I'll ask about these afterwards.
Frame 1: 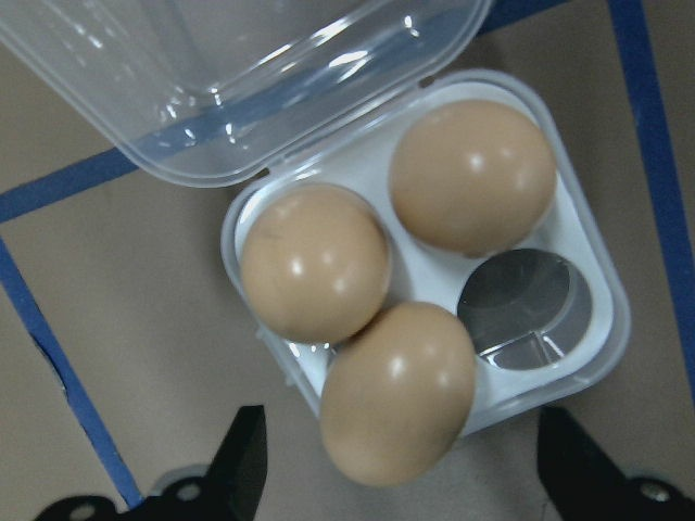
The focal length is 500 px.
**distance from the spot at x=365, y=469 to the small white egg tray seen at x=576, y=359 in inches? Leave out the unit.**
2.9

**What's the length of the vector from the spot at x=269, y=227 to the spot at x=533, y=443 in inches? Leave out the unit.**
5.6

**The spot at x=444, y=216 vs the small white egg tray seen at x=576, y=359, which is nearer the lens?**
spot at x=444, y=216

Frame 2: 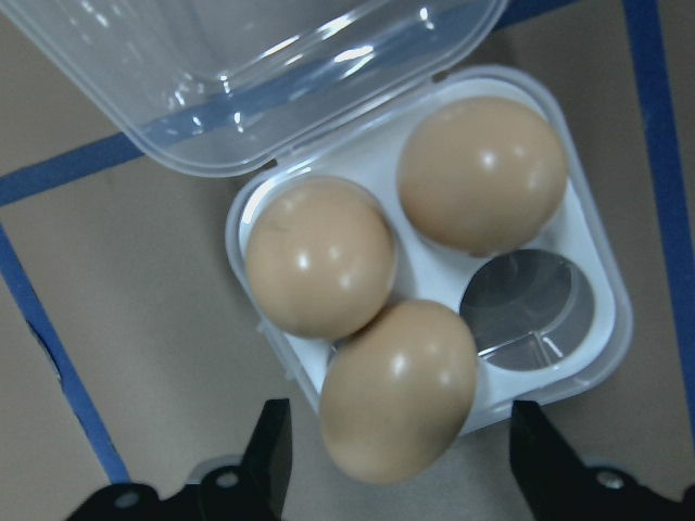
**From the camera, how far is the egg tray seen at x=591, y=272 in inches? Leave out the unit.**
5.9

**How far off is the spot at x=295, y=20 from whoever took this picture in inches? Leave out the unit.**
6.2

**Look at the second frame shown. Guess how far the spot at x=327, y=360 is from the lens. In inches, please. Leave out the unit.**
6.3

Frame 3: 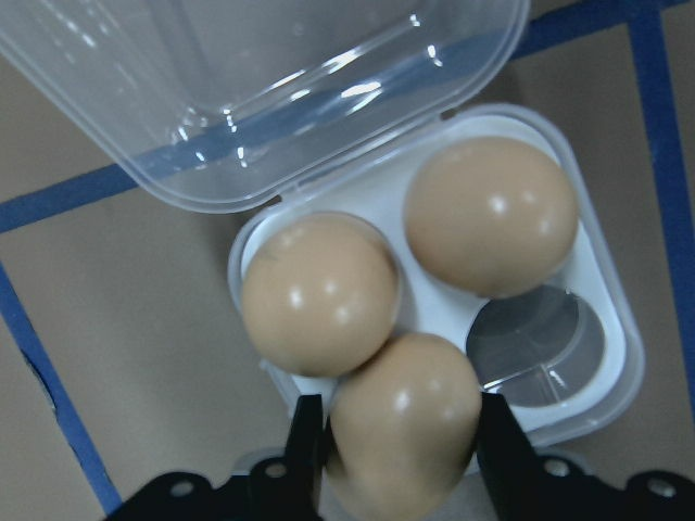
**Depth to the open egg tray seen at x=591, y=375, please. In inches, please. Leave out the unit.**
6.1

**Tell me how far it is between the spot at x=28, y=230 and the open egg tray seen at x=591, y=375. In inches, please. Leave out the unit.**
7.7

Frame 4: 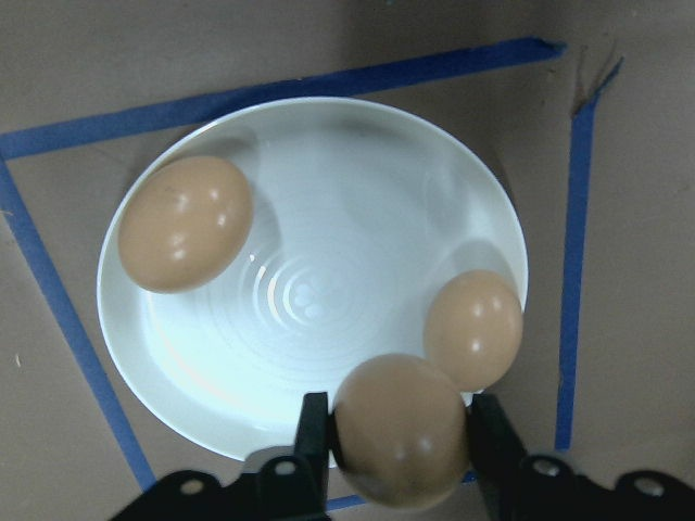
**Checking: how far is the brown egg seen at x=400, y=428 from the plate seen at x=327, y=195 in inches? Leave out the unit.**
4.3

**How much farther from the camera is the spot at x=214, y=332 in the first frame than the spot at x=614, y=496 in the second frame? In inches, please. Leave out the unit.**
3.8

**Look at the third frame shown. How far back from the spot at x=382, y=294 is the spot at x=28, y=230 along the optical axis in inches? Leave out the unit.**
2.1

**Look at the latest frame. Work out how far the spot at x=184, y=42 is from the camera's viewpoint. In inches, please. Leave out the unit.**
7.2

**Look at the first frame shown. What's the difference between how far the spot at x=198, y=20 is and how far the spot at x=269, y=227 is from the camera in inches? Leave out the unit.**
1.4

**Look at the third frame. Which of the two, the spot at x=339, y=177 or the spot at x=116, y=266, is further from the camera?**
spot at x=116, y=266

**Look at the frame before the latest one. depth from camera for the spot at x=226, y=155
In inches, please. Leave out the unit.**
6.5

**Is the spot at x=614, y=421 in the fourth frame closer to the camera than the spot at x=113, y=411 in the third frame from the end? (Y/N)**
N

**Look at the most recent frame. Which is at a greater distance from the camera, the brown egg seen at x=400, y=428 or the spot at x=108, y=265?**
spot at x=108, y=265

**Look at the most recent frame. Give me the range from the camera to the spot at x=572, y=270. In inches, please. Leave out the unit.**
9.6

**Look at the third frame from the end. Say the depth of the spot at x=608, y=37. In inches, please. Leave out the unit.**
6.2

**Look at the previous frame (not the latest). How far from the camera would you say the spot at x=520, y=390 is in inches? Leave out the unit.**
6.8

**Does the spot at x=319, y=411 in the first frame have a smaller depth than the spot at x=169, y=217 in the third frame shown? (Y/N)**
Y

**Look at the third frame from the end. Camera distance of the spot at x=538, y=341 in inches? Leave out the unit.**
7.0

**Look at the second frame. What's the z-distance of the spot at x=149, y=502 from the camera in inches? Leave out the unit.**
4.0

